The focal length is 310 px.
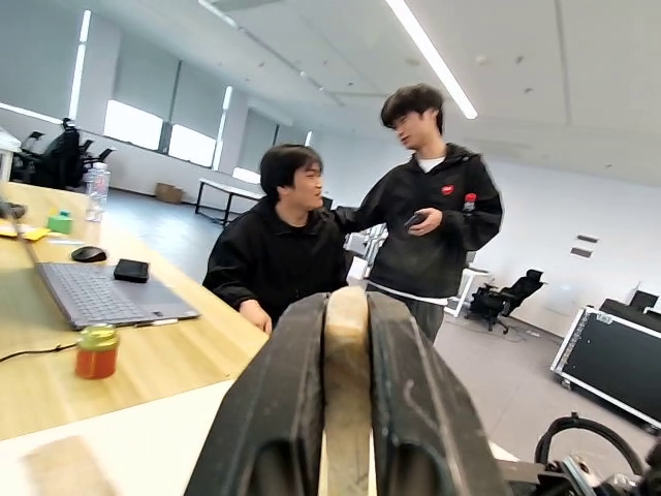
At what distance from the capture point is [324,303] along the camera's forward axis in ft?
0.278

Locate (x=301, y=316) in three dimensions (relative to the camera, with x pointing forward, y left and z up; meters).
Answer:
(0.081, 0.010, -0.012)

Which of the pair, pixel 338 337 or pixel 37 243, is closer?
pixel 338 337

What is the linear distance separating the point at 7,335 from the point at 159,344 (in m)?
0.219

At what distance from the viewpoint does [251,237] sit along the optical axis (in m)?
1.051

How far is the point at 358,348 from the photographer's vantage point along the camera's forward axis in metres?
0.075

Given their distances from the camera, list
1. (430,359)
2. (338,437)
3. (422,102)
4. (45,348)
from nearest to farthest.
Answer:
(430,359)
(338,437)
(45,348)
(422,102)

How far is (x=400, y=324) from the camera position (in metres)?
0.072

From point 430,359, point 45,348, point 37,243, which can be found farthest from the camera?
point 37,243

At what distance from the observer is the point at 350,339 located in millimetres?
75

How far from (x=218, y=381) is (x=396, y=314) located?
1.829 feet

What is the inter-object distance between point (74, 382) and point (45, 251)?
21.90 inches

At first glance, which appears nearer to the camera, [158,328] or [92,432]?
[92,432]

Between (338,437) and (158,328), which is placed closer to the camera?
(338,437)

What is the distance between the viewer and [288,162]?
1.000m

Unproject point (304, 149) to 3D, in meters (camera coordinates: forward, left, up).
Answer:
(1.005, 0.115, 0.394)

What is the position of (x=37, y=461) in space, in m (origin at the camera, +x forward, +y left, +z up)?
(0.318, 0.316, -0.198)

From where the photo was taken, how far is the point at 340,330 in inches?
3.01

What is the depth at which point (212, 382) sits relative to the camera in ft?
1.780

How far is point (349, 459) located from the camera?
91 millimetres

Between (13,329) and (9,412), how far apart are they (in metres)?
0.206

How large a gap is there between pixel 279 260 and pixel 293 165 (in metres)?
0.318

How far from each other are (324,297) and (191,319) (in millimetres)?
720
